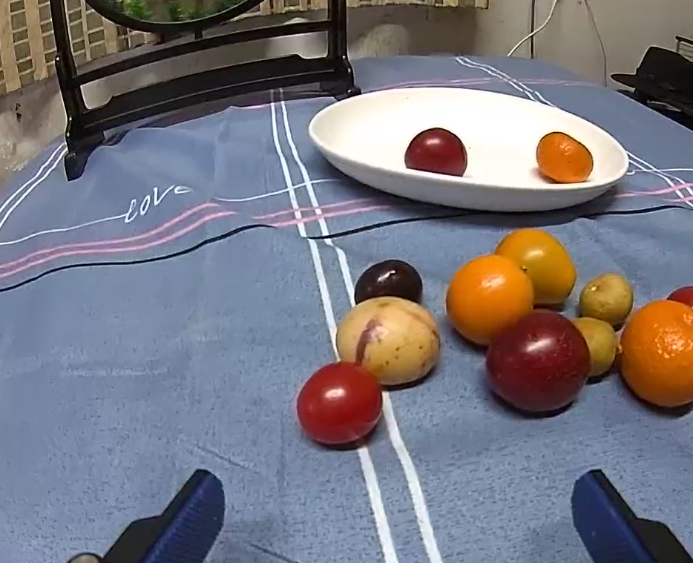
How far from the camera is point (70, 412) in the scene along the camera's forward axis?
0.580ft

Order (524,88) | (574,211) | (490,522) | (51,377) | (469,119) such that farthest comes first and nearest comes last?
(524,88) > (469,119) > (574,211) > (51,377) > (490,522)

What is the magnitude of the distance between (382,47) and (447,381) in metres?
1.18

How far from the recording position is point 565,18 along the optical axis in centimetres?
110.8

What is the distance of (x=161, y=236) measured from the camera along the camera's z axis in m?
0.29

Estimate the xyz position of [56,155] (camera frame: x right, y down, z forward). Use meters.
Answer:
(-0.379, -0.176, 0.492)

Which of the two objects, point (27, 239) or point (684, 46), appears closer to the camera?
point (27, 239)

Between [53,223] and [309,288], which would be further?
[53,223]

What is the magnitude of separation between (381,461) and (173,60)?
1.20 m

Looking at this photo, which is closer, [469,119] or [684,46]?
[469,119]

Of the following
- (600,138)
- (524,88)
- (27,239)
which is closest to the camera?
(27,239)

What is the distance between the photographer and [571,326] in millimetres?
153

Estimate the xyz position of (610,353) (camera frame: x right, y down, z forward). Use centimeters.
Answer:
(10.6, 2.7, 16.0)

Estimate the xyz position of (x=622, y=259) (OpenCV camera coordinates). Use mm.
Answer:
(163, -18, 237)

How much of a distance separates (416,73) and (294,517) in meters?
0.62

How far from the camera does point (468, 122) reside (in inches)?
16.75

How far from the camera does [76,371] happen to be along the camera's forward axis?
0.20 metres

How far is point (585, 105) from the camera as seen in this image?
0.49m

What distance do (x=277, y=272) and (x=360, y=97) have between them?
9.84 inches

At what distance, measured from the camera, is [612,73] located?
120.9 cm

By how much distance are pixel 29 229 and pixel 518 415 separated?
1.321ft

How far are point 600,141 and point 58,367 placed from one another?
0.43 metres

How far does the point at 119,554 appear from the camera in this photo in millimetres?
70
